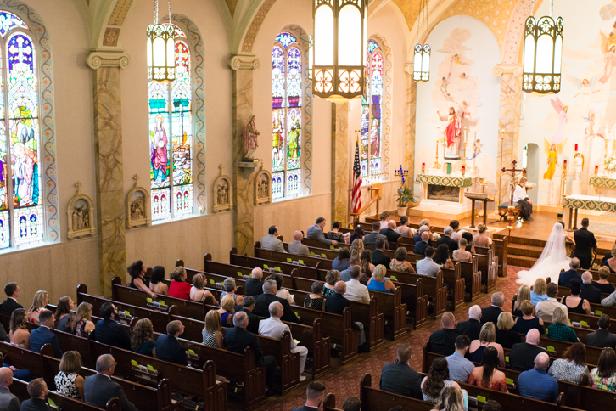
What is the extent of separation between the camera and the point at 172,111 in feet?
47.9

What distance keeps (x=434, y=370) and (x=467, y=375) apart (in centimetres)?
79

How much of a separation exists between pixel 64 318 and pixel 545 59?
646 centimetres

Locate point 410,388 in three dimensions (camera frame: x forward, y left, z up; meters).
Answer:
(7.34, -1.02, -1.83)

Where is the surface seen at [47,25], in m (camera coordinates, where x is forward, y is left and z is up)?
(12.10, 4.13, 2.87)

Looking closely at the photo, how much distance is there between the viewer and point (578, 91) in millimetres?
20071

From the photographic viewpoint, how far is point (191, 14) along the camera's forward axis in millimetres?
14463

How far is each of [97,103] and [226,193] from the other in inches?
146

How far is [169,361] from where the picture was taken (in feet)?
27.5

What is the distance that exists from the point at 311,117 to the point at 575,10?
8.16 meters

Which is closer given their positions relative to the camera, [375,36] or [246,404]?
[246,404]

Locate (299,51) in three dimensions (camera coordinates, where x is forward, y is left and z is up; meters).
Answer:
(17.44, 0.20, 3.60)

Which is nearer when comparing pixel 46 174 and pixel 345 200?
pixel 46 174

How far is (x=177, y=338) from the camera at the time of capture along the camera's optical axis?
845cm

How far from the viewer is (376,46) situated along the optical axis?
2012 cm

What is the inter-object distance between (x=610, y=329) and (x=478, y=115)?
12260 mm

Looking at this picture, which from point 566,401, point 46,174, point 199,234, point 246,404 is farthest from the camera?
point 199,234

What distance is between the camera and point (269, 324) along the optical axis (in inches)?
361

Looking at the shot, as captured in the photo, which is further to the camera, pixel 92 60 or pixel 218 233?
pixel 218 233

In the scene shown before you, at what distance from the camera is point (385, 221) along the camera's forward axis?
1530cm

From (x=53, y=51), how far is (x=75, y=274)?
12.1 ft

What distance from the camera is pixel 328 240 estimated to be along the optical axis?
47.5ft

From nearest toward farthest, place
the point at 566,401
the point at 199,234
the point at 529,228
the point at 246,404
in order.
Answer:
the point at 566,401 → the point at 246,404 → the point at 199,234 → the point at 529,228
